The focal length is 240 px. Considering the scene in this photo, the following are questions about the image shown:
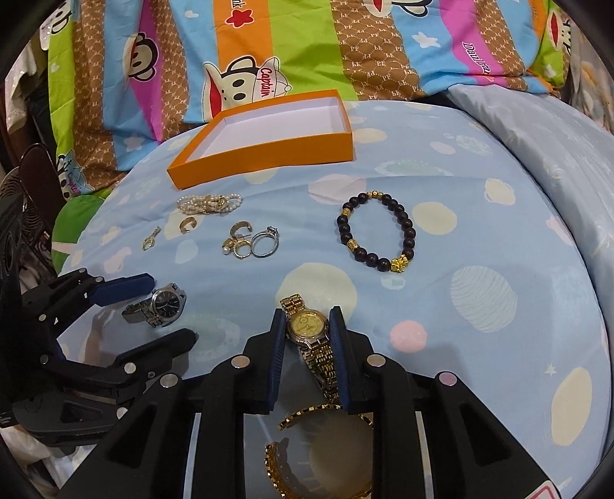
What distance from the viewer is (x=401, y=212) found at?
15.7 cm

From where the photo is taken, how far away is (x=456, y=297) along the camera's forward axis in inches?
4.63

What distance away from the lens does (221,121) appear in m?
0.346

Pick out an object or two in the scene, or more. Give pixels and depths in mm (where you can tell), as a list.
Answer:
- open orange box (265, 148): 208 mm
- pale blue pillow (537, 134)
- black bead bracelet (376, 234)
- gold watch (309, 326): 118 mm
- pearl bracelet (209, 204)
- silver watch (157, 307): 137 mm

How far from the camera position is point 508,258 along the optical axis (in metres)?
0.123

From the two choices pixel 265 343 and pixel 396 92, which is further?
pixel 396 92

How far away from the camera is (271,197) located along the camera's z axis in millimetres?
200

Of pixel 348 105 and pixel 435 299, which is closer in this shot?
pixel 435 299

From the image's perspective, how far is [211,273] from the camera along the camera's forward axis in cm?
16.2

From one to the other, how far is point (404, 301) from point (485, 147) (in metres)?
0.244

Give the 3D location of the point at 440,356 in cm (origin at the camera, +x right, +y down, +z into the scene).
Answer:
(6.7, 5.0, 10.1)

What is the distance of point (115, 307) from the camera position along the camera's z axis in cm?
16.0

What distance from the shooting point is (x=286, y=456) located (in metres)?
0.086

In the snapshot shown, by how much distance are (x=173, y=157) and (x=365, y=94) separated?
0.385m

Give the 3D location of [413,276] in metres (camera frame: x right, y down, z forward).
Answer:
(0.063, 0.011, 0.132)

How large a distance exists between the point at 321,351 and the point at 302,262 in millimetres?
61

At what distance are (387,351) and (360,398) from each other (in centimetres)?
5.0

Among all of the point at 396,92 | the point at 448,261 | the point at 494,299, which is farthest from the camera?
the point at 396,92
